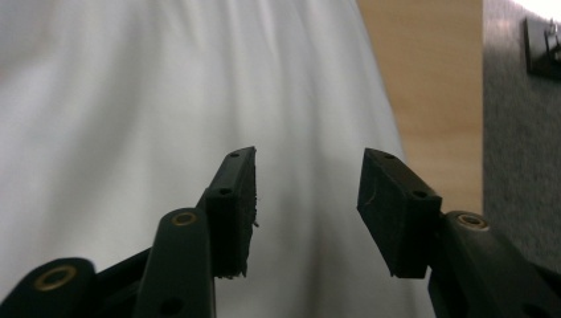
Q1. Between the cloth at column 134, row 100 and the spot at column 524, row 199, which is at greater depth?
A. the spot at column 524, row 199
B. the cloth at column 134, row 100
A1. A

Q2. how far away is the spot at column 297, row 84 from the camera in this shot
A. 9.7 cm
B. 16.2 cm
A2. B

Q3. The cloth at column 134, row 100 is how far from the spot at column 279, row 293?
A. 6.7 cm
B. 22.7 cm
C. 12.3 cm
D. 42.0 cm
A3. C

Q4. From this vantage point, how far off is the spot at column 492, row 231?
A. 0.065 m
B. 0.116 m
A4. A

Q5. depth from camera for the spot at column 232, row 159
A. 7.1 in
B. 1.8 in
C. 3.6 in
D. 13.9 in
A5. C

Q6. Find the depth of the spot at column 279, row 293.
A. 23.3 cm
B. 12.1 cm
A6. B

